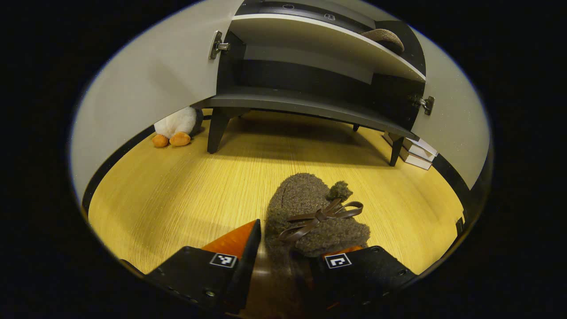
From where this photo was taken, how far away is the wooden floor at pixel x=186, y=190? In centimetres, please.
17.2
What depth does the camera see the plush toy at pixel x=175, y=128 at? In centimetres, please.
24.4
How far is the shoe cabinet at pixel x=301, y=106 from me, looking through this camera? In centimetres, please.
20.8
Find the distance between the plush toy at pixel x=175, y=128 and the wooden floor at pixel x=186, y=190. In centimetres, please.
18.2
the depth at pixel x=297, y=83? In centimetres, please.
40.1
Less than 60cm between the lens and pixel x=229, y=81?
Yes.
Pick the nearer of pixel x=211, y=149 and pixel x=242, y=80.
pixel x=211, y=149
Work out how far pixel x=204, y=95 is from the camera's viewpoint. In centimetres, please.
15.2
